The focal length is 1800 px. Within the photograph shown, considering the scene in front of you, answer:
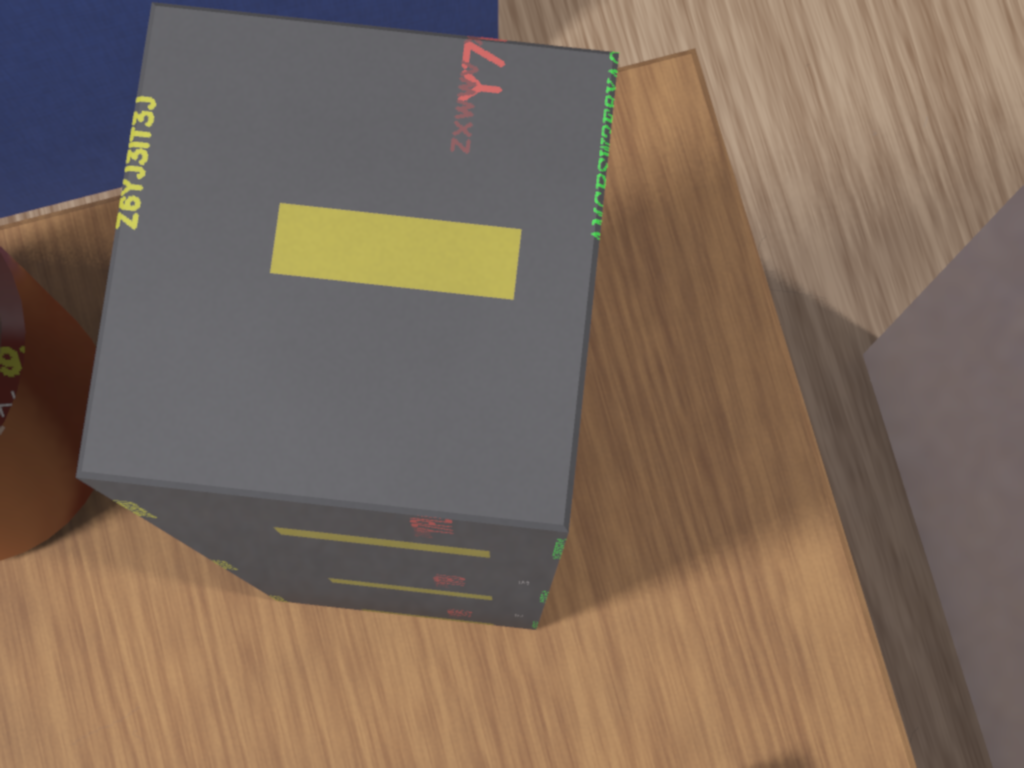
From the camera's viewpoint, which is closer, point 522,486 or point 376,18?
point 522,486

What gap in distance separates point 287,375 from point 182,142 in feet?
0.116

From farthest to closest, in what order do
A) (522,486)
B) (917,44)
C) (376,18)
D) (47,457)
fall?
(917,44), (376,18), (47,457), (522,486)

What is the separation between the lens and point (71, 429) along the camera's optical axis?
1.342ft

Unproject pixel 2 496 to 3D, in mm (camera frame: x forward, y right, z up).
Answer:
(390, -110, -24)

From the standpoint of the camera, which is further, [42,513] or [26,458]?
[42,513]

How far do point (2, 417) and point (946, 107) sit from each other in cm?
91.8

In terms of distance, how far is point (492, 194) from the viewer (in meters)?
0.242

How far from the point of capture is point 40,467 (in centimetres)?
39.8

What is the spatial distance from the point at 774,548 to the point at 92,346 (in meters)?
0.177

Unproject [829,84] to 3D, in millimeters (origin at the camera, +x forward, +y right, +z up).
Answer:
(1176, 208, 196)

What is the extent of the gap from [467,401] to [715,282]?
0.777ft

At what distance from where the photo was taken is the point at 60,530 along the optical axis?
0.450m

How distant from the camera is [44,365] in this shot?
0.381 metres

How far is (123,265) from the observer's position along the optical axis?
239 millimetres

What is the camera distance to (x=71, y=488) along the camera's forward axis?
42.8cm

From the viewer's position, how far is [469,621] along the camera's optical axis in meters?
0.441
